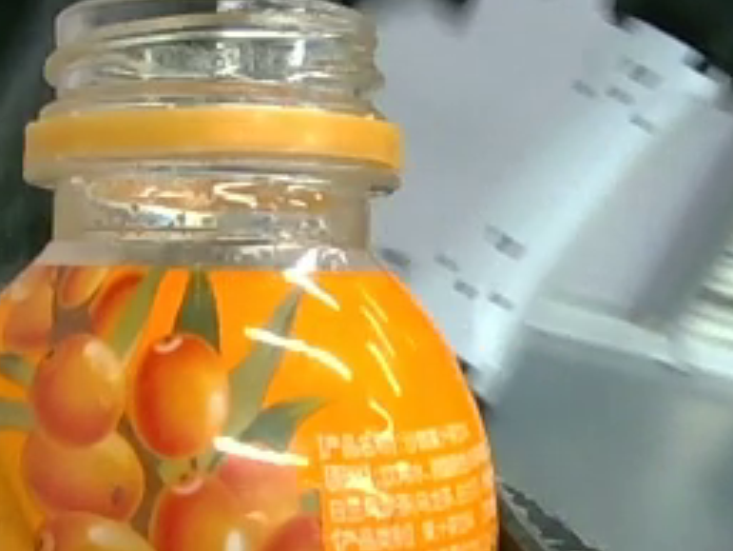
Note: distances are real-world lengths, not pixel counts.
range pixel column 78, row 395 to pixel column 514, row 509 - 5.4 cm
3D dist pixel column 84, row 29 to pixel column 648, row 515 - 69.7 cm
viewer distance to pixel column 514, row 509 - 12.7 cm
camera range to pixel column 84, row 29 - 11.3 cm
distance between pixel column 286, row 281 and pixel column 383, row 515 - 2.3 cm
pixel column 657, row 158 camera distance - 86.3 cm
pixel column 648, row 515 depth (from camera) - 75.1 cm
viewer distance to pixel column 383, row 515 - 9.9 cm
